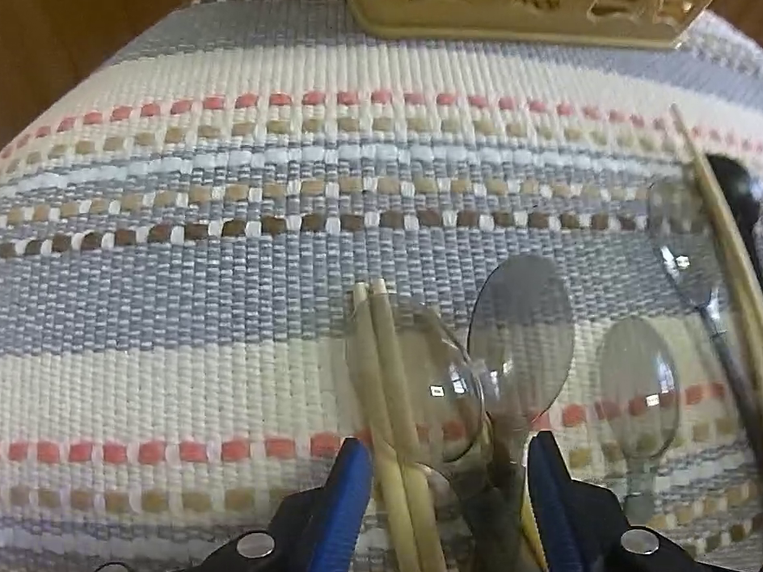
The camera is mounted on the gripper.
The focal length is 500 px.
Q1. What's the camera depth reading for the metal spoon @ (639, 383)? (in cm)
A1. 16.4

